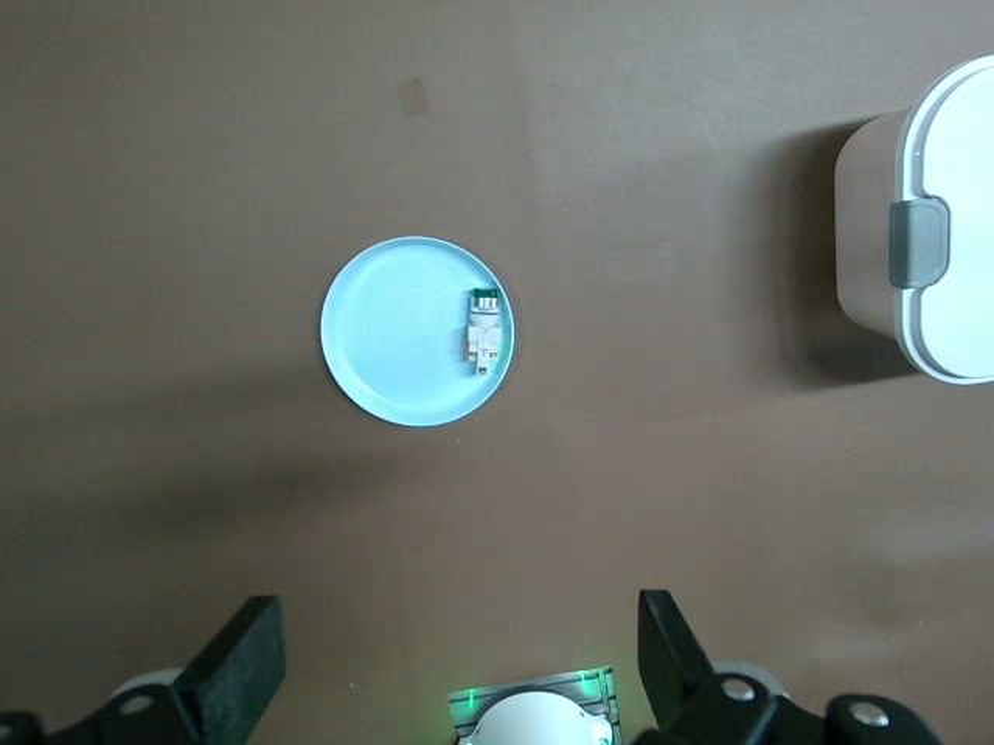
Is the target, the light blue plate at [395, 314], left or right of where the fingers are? left
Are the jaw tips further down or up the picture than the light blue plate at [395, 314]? down
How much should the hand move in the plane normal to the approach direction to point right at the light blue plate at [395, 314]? 3.7in to the left, 3.5in up
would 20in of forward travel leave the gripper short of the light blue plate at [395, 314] no
